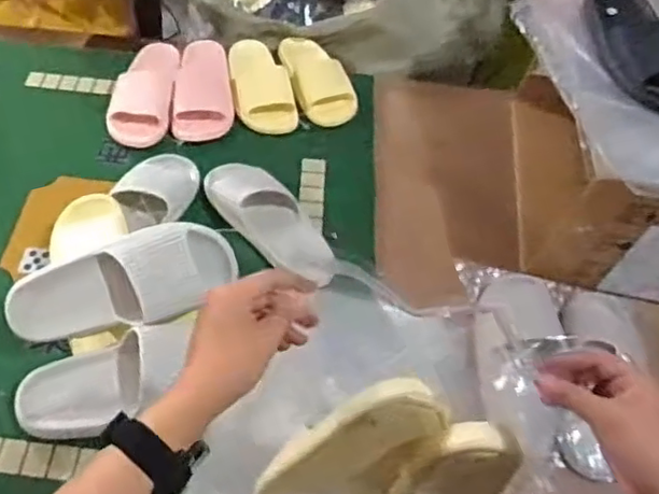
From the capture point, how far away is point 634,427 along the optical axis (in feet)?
1.623

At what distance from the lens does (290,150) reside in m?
1.049

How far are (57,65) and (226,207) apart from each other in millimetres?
468

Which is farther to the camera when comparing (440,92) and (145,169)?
(440,92)

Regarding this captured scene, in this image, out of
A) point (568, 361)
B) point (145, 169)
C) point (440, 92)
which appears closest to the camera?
point (568, 361)

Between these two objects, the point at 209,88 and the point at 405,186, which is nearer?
the point at 405,186

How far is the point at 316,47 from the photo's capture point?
1115mm

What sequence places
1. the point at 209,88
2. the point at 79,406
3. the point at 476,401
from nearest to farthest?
the point at 79,406, the point at 476,401, the point at 209,88

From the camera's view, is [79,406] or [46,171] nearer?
[79,406]

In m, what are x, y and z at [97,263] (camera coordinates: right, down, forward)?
(-0.287, 0.020, 0.779)

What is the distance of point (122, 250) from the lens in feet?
2.506

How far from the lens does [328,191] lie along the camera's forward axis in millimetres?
1015

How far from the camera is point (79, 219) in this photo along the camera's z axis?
2.814 feet

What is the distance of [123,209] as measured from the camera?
886 mm

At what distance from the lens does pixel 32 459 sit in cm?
73.0

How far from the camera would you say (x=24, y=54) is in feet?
3.659

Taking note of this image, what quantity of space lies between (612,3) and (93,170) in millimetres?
779

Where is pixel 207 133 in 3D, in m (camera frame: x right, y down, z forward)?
(-0.201, -0.182, 1.035)

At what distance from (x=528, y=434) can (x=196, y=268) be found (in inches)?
17.54

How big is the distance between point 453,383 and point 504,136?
19.89 inches

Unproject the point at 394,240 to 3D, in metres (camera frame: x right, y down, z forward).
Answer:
(0.089, -0.011, 0.978)

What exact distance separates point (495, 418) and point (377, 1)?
30.94 inches

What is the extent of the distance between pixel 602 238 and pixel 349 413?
504mm
